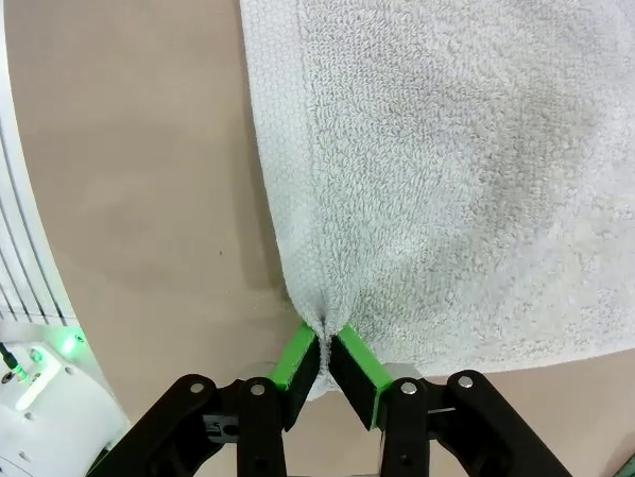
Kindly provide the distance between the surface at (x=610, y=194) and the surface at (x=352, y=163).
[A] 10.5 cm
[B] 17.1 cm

[A]

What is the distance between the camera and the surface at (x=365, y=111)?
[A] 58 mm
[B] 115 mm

[B]

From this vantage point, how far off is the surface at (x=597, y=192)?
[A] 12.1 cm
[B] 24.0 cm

[A]

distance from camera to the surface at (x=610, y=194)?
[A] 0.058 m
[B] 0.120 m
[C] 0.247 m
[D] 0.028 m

[B]

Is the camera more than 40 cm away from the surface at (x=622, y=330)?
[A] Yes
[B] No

[B]

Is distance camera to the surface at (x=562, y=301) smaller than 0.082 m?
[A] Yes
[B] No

[B]

